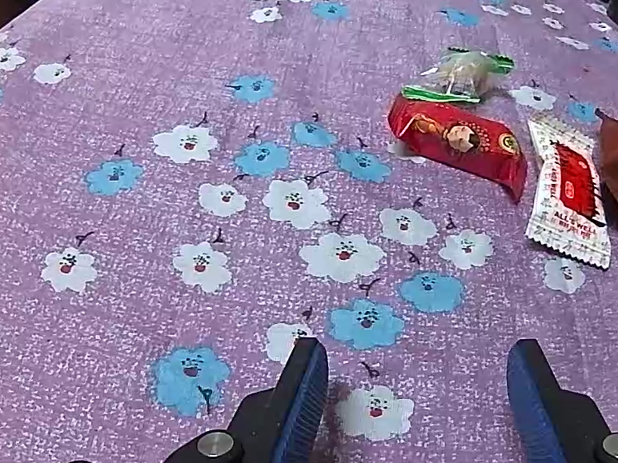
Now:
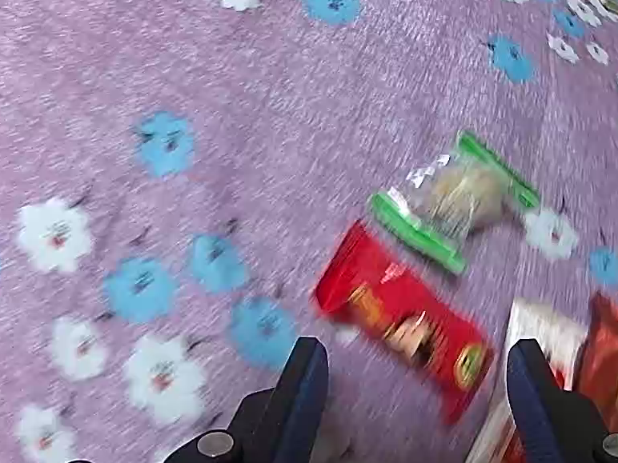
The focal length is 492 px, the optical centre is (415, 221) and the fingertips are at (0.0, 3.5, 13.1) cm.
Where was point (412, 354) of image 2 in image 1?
[467, 144]
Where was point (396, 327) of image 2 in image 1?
[450, 129]
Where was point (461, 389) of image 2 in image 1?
[510, 154]
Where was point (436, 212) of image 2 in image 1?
[449, 83]
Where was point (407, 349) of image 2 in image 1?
[462, 140]
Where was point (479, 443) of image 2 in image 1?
[539, 188]
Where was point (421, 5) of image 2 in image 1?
[387, 1]
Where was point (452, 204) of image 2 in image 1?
[459, 77]
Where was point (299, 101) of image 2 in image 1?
[332, 57]
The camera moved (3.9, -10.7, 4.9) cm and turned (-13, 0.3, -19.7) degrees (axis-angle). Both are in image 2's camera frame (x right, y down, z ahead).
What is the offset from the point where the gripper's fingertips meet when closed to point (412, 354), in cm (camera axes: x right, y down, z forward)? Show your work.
Match in image 1: (467, 144)
Lens distortion: small
Without the rotation = (467, 144) rotated by (13, -0.3, 19.7) degrees = (511, 49)
Shift in y = 49 - 354 = -305 px
Pixels from centre = 49 - 221 = -172 px
Depth = (focal length × move down - pixels from centre × move ahead) / shift = (492 × (-10.7) - (-172) × 4.9) / (-305) = (-5264.4 - (-842.8)) / (-305) = -4421.6 / (-305) = 14.5 cm
Right of the camera = (x - centre x) × depth / focal length = (412 - 415) × 14.5 / 492 = -0.1 cm
Down from the camera = (y - centre y) × depth / focal length = (354 - 221) × 14.5 / 492 = 3.9 cm
Offset = (right, down, depth) - fingertips = (-0.1, 3.9, 14.5) - (0.0, 3.5, 13.1) = (-0.1, 0.4, 1.4) cm
Between the fingers? maybe
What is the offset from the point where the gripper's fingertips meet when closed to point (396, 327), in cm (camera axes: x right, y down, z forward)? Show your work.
Match in image 1: (450, 129)
Lens distortion: small
Without the rotation = (450, 129) rotated by (13, -0.3, 19.7) degrees = (501, 27)
Shift in y = 27 - 327 = -300 px
Pixels from centre = 27 - 221 = -194 px
Depth = (focal length × move down - pixels from centre × move ahead) / shift = (492 × (-10.7) - (-194) × 4.9) / (-300) = (-5264.4 - (-950.6)) / (-300) = -4313.8 / (-300) = 14.4 cm
Right of the camera = (x - centre x) × depth / focal length = (396 - 415) × 14.4 / 492 = -0.6 cm
Down from the camera = (y - centre y) × depth / focal length = (327 - 221) × 14.4 / 492 = 3.1 cm
Offset = (right, down, depth) - fingertips = (-0.6, 3.1, 14.4) - (0.0, 3.5, 13.1) = (-0.6, -0.4, 1.3) cm
Between the fingers? maybe
